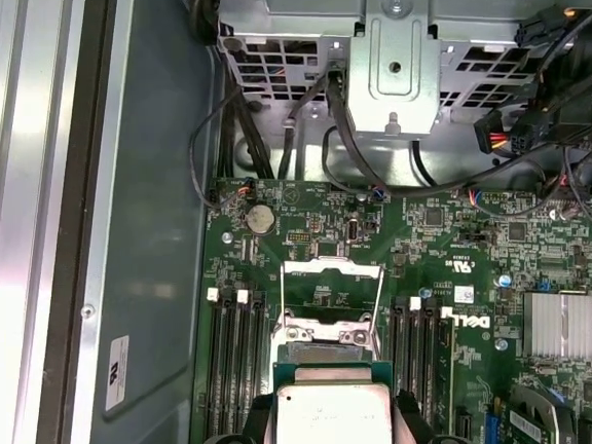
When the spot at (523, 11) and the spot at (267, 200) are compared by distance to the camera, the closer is the spot at (523, 11).
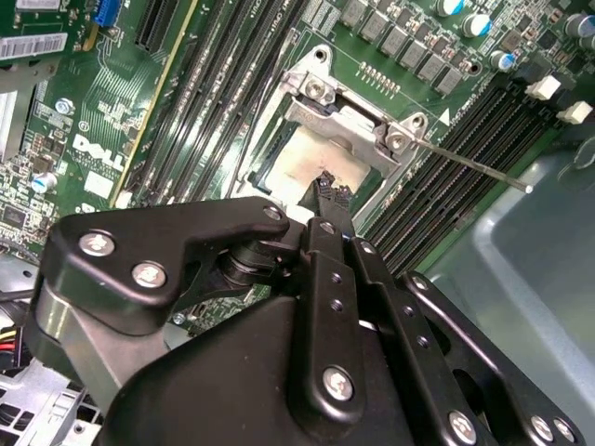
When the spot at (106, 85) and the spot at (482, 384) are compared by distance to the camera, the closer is the spot at (482, 384).
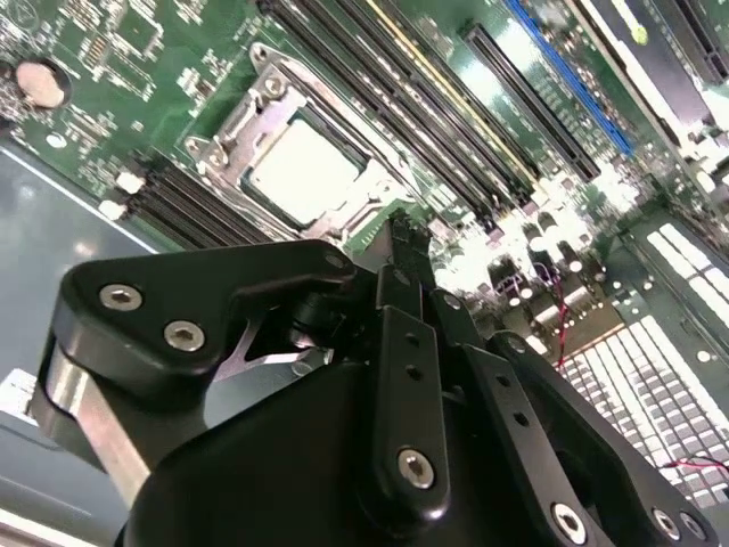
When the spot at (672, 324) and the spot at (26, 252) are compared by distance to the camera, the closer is the spot at (672, 324).
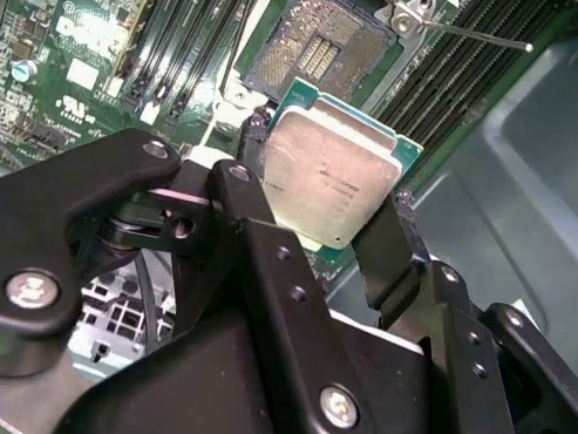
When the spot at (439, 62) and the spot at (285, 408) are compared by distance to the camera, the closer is the spot at (285, 408).
